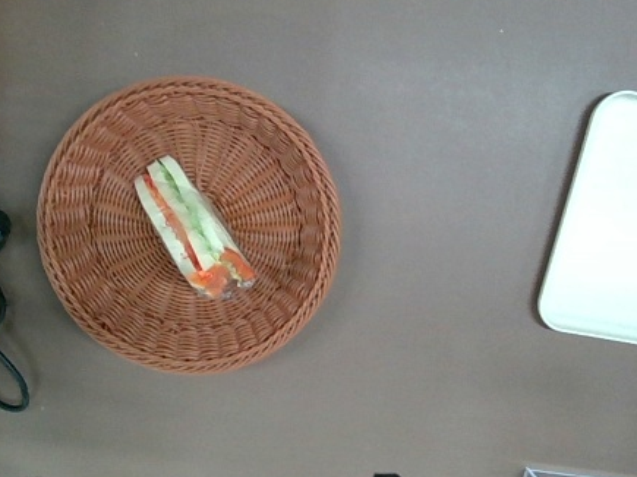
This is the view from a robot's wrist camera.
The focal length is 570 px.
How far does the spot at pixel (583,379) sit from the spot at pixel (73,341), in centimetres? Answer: 58.9cm.
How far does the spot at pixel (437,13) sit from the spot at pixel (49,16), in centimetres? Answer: 39.2cm.
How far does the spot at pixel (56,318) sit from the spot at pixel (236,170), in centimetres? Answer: 26.0cm.
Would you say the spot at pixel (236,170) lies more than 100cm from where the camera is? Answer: No.
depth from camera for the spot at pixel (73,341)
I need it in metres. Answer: 0.616m.
